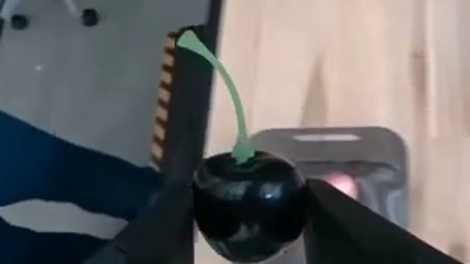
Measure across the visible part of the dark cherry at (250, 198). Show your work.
Real size ≈ 2.2 cm
Edge pixels: (247, 159), (255, 263)
Size in the image = √((255 − 247)² + (263 − 159)²) = 104 px
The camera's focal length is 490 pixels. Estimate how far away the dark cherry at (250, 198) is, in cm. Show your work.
Distance = focal length × real size ÷ size in the image = 490 × 2.2 ÷ 104 = 10.4 cm
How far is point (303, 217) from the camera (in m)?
0.10
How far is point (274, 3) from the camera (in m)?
0.57
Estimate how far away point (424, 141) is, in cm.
45.1
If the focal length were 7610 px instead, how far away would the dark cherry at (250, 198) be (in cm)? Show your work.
Distance = focal length × real size ÷ size in the image = 7610 × 2.2 ÷ 104 = 161.0 cm
